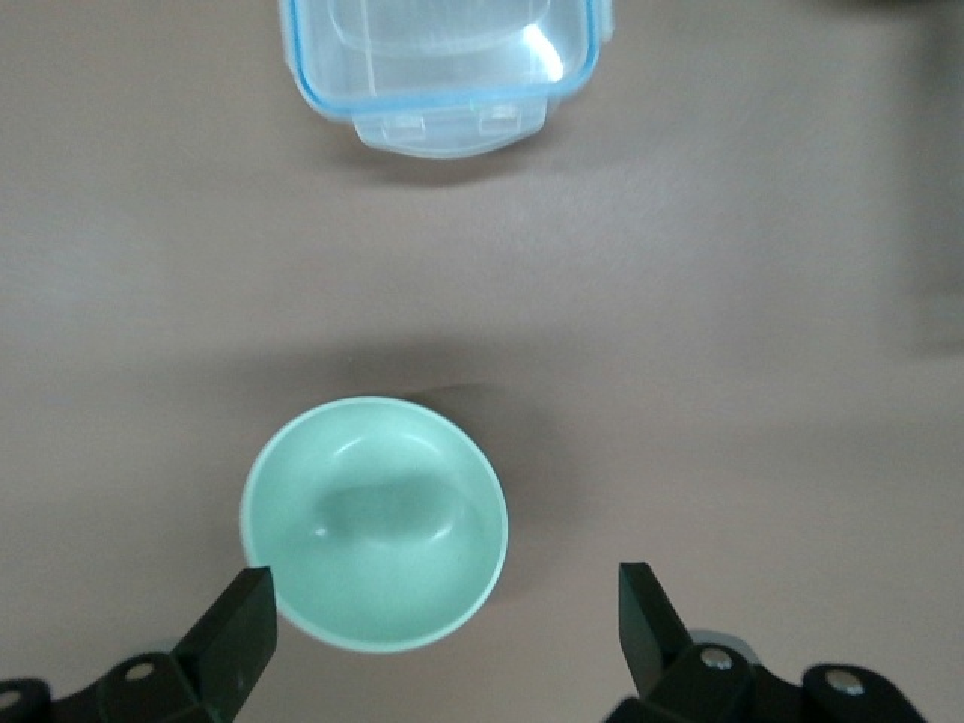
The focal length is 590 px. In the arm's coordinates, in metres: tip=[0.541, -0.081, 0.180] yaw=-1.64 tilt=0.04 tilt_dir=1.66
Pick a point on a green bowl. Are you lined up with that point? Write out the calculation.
Green bowl: at (372, 503)
Where the gripper would land: (474, 443)
Error right in the image ≈ -0.059 m
Error up in the image ≈ -0.040 m
Image right, in the arm's axes = (cos(yaw), sin(yaw)) = (cos(-1.64), sin(-1.64)) = (-0.069, -0.998)
Image up, in the arm's axes = (-sin(yaw), cos(yaw)) = (0.998, -0.069)
Move = error right × image right + error up × image up = -0.059 × (-0.069, -0.998) + (-0.040) × (0.998, -0.069) = (-0.036, 0.062) m
Goal = tip + move = (0.541, -0.081) + (-0.036, 0.062) = (0.505, -0.019) m
Distance to move = √((-0.036)² + 0.062²) = 0.072 m
Lined up (within 0.02 m)? 0.072 ≥ 0.02, so no
